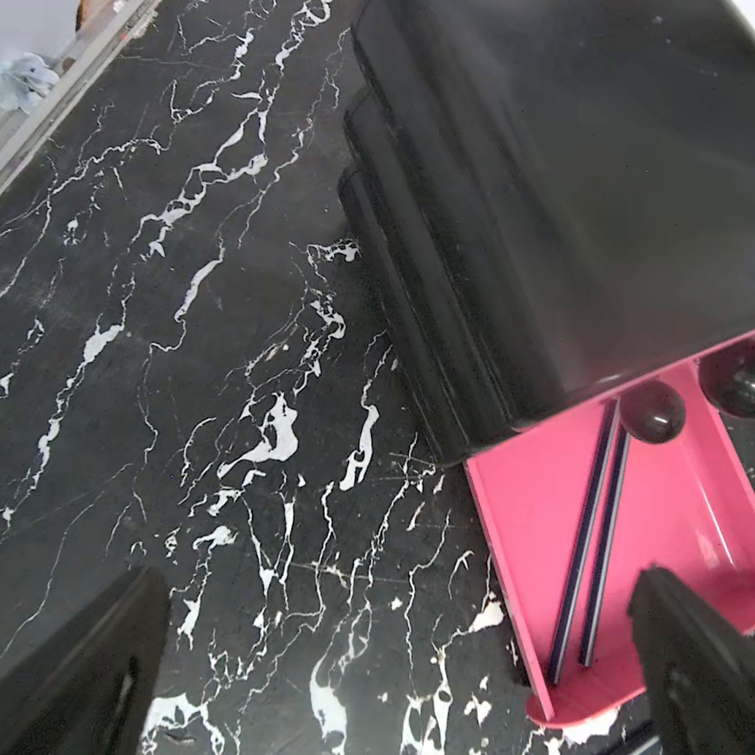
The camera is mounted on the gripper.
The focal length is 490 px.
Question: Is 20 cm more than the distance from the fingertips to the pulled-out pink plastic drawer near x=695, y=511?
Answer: No.

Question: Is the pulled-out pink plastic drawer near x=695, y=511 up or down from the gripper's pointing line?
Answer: Down.

